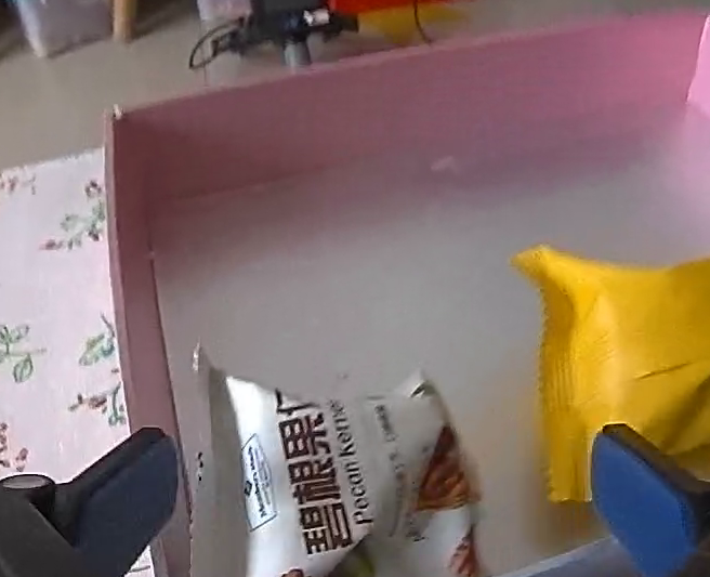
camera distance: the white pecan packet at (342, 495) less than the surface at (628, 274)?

yes

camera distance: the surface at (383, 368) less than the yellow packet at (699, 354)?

no

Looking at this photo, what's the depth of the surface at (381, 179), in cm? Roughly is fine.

31

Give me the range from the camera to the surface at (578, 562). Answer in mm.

155

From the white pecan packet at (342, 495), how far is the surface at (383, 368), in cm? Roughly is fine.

8

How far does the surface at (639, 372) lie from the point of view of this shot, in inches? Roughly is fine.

8

